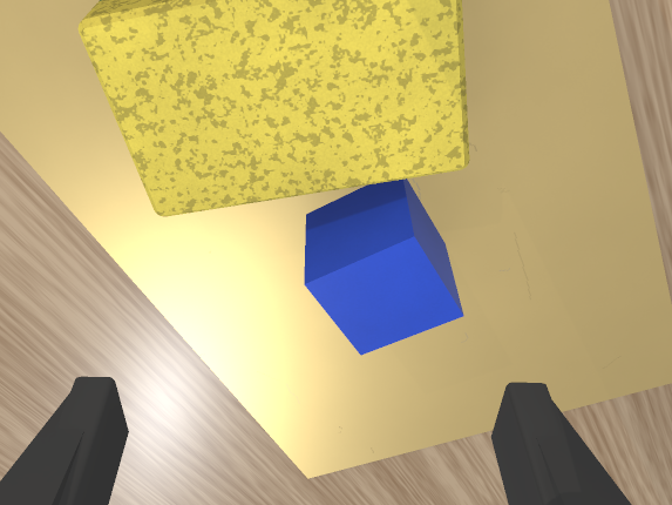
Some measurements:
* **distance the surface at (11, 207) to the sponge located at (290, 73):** 0.14 m
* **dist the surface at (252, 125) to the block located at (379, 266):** 0.06 m
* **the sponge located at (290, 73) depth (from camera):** 0.19 m
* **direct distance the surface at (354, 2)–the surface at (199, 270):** 0.14 m
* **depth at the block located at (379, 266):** 0.22 m
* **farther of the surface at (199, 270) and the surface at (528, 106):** the surface at (199, 270)
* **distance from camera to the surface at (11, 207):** 0.25 m
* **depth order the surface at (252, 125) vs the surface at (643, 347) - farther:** the surface at (643, 347)
